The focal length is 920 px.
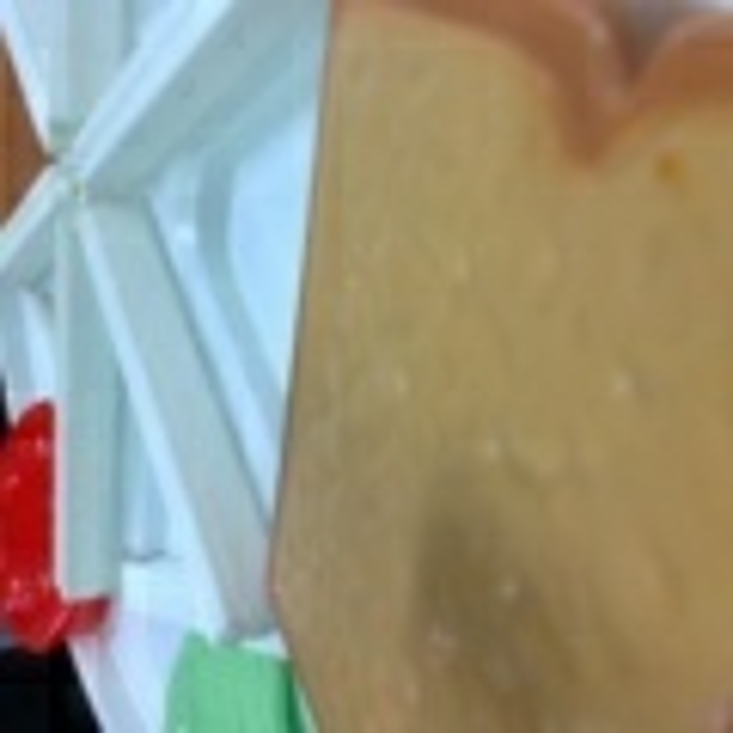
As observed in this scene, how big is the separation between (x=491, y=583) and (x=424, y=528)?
0.012 metres

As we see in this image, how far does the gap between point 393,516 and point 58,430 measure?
0.125 meters

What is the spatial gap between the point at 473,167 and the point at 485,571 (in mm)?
30

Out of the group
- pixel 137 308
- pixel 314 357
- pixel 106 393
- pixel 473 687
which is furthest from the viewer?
pixel 106 393

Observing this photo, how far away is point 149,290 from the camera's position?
0.150 metres

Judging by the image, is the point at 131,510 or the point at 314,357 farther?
the point at 131,510

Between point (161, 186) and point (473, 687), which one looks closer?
point (473, 687)

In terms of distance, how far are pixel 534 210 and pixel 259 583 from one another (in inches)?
3.18

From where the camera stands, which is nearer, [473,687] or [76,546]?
[473,687]

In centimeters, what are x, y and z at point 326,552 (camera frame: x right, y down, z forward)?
(-0.8, 1.7, 10.1)

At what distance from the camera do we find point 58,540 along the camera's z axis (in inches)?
7.65

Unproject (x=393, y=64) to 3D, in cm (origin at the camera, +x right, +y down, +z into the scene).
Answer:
(0.0, -2.9, 8.2)

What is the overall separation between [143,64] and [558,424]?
0.101 metres

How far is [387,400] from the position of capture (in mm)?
84

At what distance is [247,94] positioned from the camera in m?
0.133

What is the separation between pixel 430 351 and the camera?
7.5cm

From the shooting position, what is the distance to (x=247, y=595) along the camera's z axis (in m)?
0.125

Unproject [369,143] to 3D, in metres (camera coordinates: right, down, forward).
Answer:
(-0.003, -0.024, 0.088)

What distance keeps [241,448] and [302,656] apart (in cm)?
3.8

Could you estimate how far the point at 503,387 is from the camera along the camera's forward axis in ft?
0.210

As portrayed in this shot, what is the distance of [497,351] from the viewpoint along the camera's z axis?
6.5 centimetres

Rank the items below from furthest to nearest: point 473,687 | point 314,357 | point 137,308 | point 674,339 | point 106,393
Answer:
point 106,393
point 137,308
point 314,357
point 473,687
point 674,339

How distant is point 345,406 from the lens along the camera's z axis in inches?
3.73
